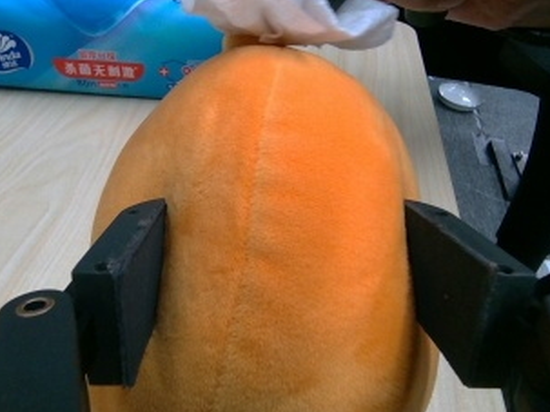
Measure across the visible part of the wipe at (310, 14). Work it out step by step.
Real size ≈ 7.3 cm
Opposite edges: (183, 6), (395, 20)
Size in pixels = √((395 − 183)² + (20 − 6)²) = 212 px
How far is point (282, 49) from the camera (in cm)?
10.9
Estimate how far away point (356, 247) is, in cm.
8.2
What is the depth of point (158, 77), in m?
0.273
